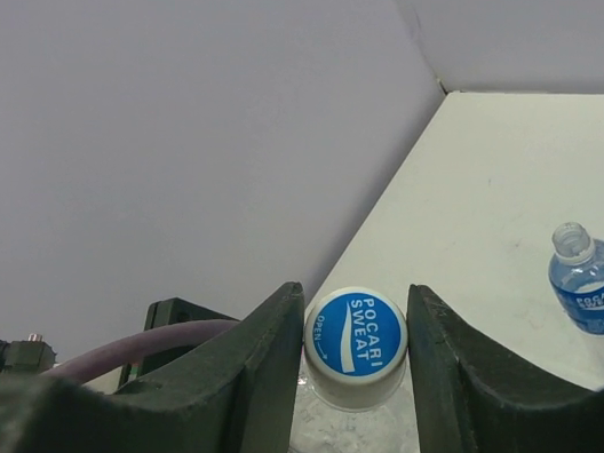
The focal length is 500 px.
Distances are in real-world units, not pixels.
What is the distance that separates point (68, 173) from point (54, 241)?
0.261ft

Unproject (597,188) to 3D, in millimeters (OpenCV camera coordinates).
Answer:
(392, -51, 614)

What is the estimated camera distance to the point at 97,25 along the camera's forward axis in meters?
0.580

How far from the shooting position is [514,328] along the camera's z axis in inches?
22.74

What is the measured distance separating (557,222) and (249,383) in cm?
64.4

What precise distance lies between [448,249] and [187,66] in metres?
0.434

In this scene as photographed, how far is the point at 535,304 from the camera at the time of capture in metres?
0.578

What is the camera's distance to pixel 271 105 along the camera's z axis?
728 mm

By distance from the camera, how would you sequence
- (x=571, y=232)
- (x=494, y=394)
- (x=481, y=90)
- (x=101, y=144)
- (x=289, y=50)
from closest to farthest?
1. (x=494, y=394)
2. (x=571, y=232)
3. (x=101, y=144)
4. (x=289, y=50)
5. (x=481, y=90)

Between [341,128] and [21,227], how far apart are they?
18.32 inches

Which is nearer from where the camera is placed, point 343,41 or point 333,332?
point 333,332

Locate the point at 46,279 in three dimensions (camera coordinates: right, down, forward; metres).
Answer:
(-0.288, 0.061, 0.601)

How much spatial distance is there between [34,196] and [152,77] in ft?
0.624

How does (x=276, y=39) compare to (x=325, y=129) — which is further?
(x=325, y=129)

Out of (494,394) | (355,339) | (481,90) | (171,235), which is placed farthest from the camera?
(481,90)

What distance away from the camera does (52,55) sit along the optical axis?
56.2 cm

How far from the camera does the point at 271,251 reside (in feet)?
2.551

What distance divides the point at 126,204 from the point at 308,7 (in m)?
0.381

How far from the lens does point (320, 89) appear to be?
77.3cm

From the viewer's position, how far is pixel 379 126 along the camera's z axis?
0.858 m

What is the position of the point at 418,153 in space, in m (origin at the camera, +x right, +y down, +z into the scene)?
(0.211, -0.131, 0.882)

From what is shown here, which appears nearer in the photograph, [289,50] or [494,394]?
[494,394]

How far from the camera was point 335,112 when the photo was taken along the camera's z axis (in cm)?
79.9
